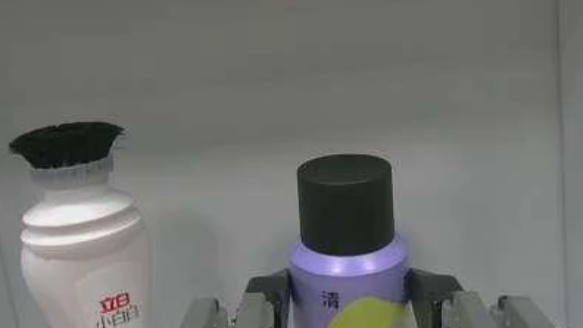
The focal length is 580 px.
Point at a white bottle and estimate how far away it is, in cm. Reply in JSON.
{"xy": [86, 243], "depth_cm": 18.8}
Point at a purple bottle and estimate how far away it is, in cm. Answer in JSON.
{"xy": [346, 258], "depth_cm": 20.5}
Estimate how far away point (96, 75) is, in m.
0.260
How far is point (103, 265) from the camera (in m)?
0.192
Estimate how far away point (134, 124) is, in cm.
26.4
